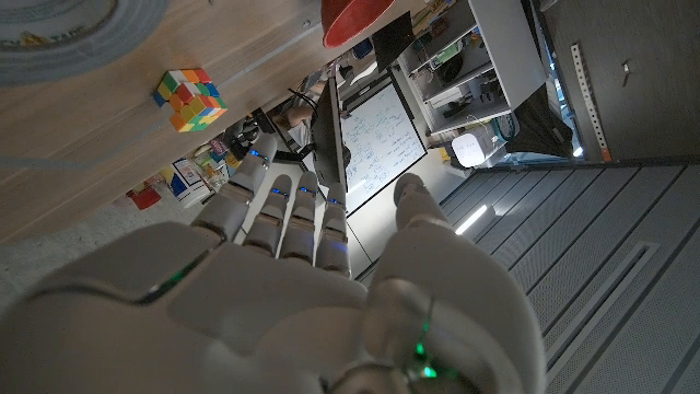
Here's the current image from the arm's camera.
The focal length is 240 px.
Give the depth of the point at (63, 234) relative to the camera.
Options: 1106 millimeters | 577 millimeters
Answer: 577 millimeters
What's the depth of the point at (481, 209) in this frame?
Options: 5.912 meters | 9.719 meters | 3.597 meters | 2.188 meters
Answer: 2.188 meters
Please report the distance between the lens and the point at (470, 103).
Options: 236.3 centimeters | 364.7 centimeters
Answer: 236.3 centimeters
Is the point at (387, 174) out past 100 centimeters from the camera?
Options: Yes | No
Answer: Yes
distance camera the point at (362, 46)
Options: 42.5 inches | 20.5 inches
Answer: 42.5 inches
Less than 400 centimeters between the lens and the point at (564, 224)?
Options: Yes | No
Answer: Yes
